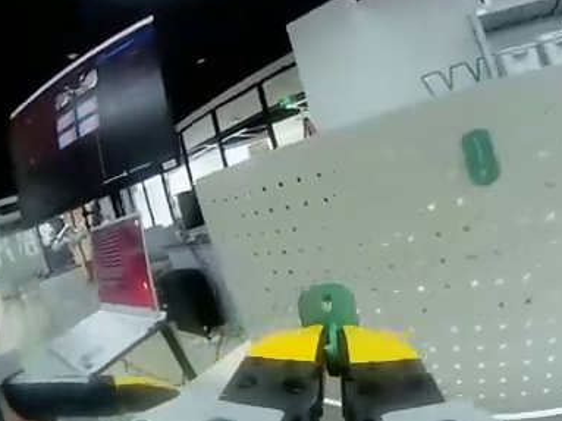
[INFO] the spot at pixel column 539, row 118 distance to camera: 164 millimetres
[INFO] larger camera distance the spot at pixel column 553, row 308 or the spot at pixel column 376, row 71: The spot at pixel column 376, row 71
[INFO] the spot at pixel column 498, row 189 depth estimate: 200 millimetres
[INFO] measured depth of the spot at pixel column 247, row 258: 414 millimetres
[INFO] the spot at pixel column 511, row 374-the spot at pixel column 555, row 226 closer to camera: The spot at pixel column 555, row 226
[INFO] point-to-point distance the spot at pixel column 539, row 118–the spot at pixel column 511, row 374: 256 millimetres
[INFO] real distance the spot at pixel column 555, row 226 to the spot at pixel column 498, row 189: 61 millimetres
